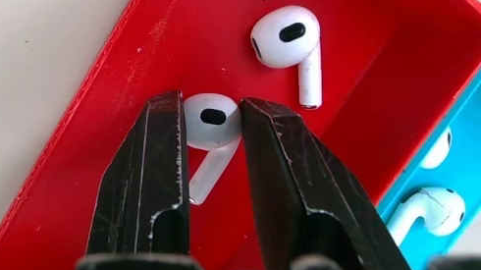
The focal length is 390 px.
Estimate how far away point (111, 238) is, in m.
0.058
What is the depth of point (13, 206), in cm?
10.6
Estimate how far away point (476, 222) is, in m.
0.141
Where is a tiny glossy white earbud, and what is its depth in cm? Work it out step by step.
Pixel: (440, 205)
Opposite edges: (421, 189), (429, 231)
Apparent size = sqrt((429 - 421)^2 + (231 - 189)^2) = 43 px
True size: about 1.4 cm
Depth = focal length * true size / apparent size = 390 * 1.4 / 43 = 12.7 cm
